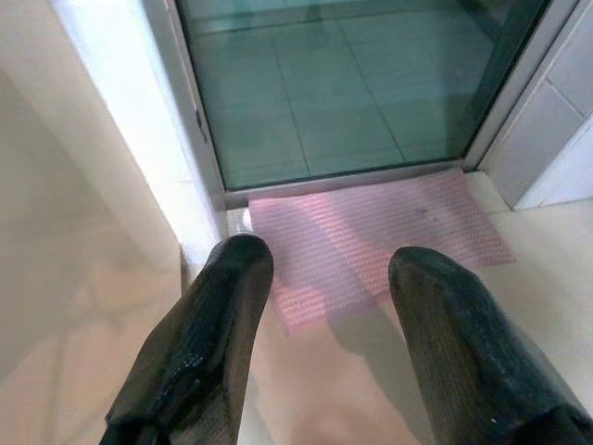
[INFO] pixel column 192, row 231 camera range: 732 mm
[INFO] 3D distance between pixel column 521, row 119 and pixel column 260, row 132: 578 mm
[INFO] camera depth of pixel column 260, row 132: 839 mm
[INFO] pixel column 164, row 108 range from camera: 472 mm
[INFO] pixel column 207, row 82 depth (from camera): 704 mm
